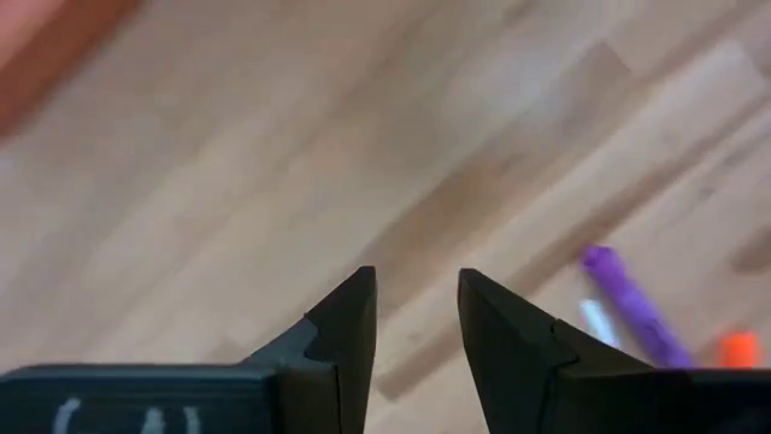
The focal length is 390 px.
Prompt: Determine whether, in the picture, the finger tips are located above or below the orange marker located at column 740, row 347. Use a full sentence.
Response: In the picture, the finger tips are above the orange marker located at column 740, row 347.

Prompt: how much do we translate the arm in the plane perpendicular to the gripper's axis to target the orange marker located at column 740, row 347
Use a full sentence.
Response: Lining the jaws up with the orange marker located at column 740, row 347 requires a translation of 7.7 inches to the right and 3.6 inches down.

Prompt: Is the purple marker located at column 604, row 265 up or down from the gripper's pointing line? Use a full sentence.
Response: To aim directly at the purple marker located at column 604, row 265, the end effector must shift, in its own frame, down.

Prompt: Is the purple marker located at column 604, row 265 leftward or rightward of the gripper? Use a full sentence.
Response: Relative to the gripper, the purple marker located at column 604, row 265 is on the right.

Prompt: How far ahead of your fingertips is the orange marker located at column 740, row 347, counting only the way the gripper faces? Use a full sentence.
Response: The approach depth from the fingertips to the orange marker located at column 740, row 347 is about 3.6 inches.

